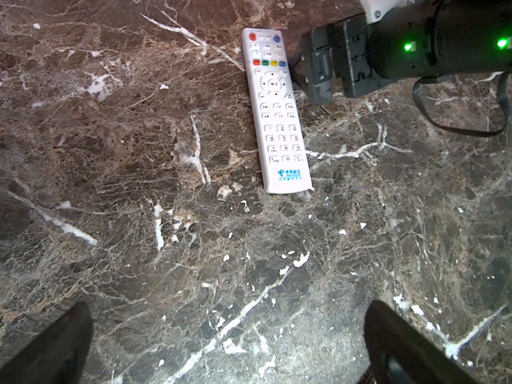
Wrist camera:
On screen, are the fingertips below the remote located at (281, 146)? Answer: Yes.
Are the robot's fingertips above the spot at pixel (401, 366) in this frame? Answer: Yes.
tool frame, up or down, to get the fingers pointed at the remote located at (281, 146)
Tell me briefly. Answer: Move the gripper down.
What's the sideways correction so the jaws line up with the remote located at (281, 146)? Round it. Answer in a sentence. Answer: The off-center distance of the remote located at (281, 146) from the gripper centerline is 6 cm right.
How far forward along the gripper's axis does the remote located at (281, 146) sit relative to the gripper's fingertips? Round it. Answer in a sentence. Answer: Projected onto the approach axis, the distance from the fingertips to the remote located at (281, 146) comes to 21 cm.
